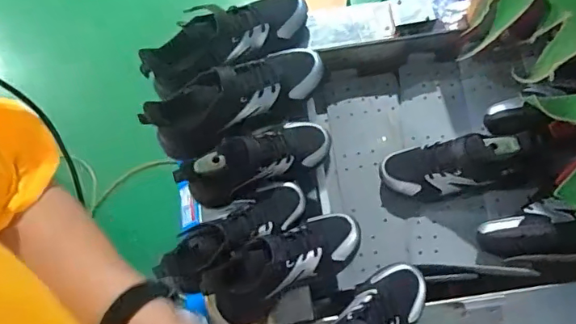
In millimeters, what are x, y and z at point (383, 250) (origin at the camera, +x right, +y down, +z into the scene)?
(161, 148, 818)

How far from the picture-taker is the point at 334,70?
0.908 m

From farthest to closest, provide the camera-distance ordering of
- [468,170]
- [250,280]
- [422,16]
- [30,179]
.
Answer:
1. [422,16]
2. [468,170]
3. [250,280]
4. [30,179]

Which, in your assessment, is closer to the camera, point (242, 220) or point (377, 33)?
point (242, 220)

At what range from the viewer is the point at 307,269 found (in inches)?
26.94

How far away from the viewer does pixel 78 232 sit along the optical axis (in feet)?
1.336

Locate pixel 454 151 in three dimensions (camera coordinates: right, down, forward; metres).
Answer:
(0.258, -0.016, 0.746)

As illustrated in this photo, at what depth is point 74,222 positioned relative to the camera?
1.351ft

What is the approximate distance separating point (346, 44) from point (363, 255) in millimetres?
372

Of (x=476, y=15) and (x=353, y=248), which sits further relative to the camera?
(x=476, y=15)

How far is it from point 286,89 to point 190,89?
0.494 ft

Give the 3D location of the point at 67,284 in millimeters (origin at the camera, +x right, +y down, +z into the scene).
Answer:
(-167, 92, 383)

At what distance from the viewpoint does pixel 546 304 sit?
709mm

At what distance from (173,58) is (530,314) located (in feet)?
2.217

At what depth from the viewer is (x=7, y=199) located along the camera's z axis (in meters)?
0.396

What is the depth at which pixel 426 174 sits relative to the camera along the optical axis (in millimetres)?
779

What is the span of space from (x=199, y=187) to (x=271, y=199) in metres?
0.113

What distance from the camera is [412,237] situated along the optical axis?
31.90 inches

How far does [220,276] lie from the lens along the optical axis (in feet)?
2.166

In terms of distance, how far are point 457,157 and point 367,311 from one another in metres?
0.277

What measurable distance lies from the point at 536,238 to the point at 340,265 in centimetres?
29.1

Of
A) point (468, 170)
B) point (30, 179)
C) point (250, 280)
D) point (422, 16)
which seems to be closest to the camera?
point (30, 179)

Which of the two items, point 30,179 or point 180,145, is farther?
point 180,145
